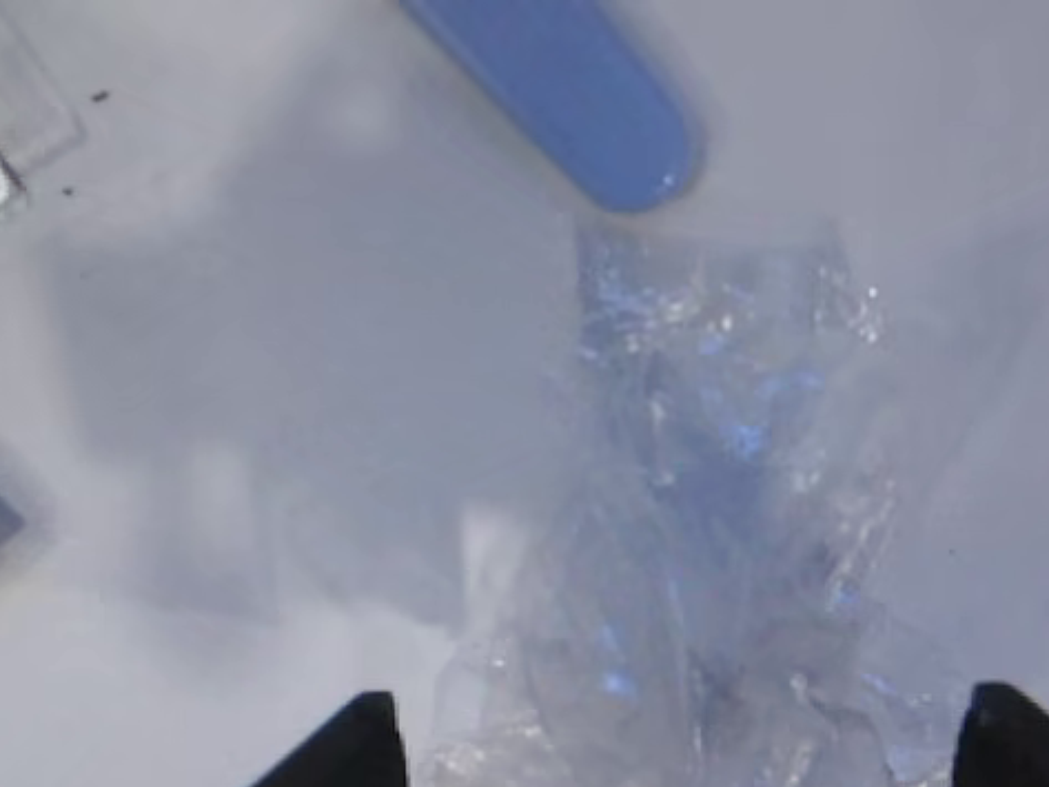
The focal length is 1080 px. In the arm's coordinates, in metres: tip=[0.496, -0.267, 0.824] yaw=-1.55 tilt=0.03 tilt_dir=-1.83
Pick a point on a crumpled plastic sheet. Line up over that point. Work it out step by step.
Crumpled plastic sheet: at (704, 668)
Where the gripper would land: (665, 573)
Error right in the image ~ 0.006 m
Error up in the image ~ -0.015 m
Image right, in the arm's axes = (cos(yaw), sin(yaw)) = (cos(-1.55), sin(-1.55)) = (0.021, -1.000)
Image up, in the arm's axes = (-sin(yaw), cos(yaw)) = (1.000, 0.021)
Move = error right * image right + error up * image up = 0.006 * (0.021, -1.000) + (-0.015) * (1.000, 0.021) = (-0.015, -0.006) m
New position = tip + move = (0.496, -0.267) + (-0.015, -0.006) = (0.481, -0.273) m
Distance to move = sqrt((-0.015)**2 + (-0.006)**2) = 0.016 m
Lined up before the move (within 0.02 m)? 0.016 < 0.02, so yes
